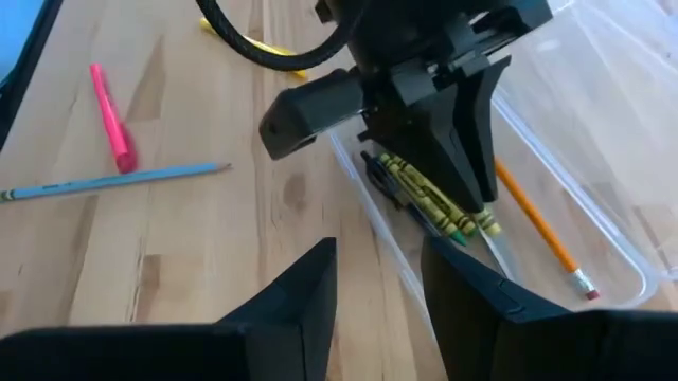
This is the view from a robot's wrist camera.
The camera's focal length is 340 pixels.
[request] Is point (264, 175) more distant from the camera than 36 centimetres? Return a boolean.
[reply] False
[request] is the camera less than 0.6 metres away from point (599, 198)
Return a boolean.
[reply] True
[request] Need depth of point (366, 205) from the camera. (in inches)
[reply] 10
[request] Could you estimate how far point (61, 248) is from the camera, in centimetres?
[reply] 25
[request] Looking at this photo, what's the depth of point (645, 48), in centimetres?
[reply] 32
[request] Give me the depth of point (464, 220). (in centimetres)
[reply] 24
